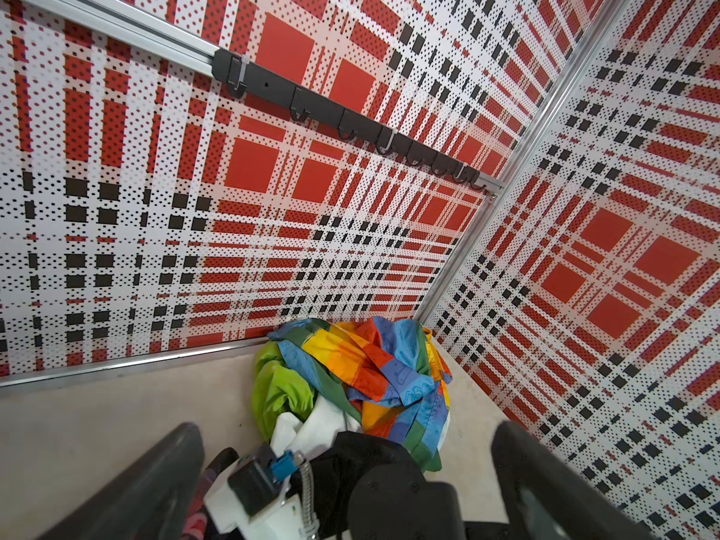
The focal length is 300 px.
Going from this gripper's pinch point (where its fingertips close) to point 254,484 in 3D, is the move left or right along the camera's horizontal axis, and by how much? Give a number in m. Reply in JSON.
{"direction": "left", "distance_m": 0.069}

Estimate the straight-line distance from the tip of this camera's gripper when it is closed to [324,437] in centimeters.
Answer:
40.8

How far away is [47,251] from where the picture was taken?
14.18 inches

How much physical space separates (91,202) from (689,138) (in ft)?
3.359

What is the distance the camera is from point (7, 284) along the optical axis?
35.5 cm

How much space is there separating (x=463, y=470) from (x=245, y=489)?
53.8 centimetres

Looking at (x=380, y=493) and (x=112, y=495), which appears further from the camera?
(x=380, y=493)

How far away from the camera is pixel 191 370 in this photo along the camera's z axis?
20.43 inches

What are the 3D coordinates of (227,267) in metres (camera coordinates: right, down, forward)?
(-0.238, -0.004, 0.535)

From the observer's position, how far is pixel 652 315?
0.658 meters

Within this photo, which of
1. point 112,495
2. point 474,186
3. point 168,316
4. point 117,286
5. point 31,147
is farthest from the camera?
point 474,186

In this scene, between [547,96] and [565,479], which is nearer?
[565,479]

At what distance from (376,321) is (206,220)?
38.8cm

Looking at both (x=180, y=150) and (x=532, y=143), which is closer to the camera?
(x=180, y=150)

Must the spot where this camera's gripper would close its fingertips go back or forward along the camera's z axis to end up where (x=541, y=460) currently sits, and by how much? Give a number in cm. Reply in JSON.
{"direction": "back", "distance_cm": 1.9}

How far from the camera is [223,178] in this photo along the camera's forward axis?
0.433 meters

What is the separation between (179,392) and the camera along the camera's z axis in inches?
18.91

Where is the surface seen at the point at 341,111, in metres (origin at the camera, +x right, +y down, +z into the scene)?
(-0.027, -0.211, 0.429)

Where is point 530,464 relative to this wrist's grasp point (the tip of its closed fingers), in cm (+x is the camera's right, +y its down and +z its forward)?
(4.6, -0.6, -1.8)

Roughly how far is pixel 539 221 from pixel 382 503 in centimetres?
79.9

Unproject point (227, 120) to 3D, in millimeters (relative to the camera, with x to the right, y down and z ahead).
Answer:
(-175, -184, 389)

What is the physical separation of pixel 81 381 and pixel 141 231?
23.1 cm

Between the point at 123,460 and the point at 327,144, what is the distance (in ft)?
1.663

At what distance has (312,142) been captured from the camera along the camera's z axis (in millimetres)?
477

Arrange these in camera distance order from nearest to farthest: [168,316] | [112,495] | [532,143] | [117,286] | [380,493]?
1. [112,495]
2. [380,493]
3. [117,286]
4. [168,316]
5. [532,143]

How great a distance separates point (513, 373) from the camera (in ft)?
2.778

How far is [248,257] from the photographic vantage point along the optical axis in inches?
21.53
